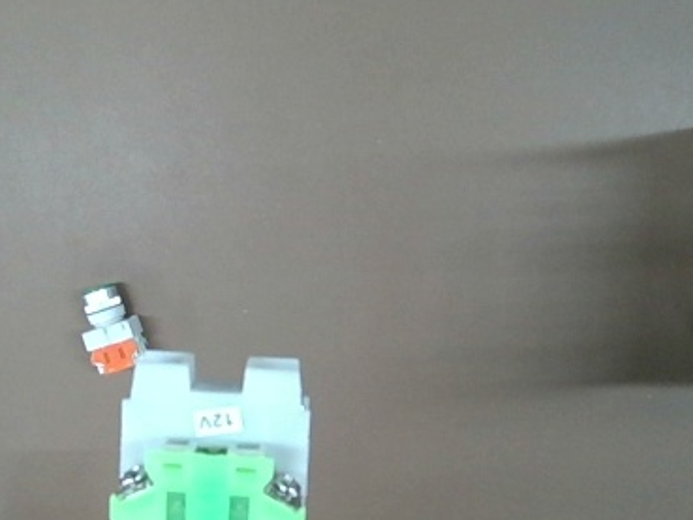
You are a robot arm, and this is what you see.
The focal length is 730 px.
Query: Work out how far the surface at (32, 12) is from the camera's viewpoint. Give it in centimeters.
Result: 50.9 centimeters
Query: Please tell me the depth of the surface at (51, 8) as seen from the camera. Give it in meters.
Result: 0.509 meters
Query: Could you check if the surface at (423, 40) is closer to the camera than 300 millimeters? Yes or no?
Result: no
